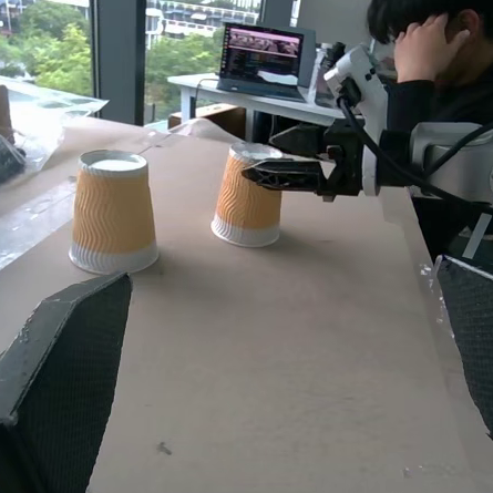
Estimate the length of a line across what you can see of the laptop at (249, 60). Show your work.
Real size ≈ 25.3 cm
Edge pixels: (221, 57), (299, 66)
Size in the image = √((299 - 221)² + (66 - 57)²) = 79 px
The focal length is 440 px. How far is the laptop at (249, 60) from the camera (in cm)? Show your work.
Distance from the camera = focal length × real size / size in the image = 440 × 25.3 / 79 = 140.9 cm
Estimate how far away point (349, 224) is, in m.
0.51
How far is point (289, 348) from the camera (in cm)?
30.5
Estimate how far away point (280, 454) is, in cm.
22.9
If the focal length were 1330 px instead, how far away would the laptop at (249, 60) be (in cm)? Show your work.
Distance from the camera = focal length × real size / size in the image = 1330 × 25.3 / 79 = 425.9 cm
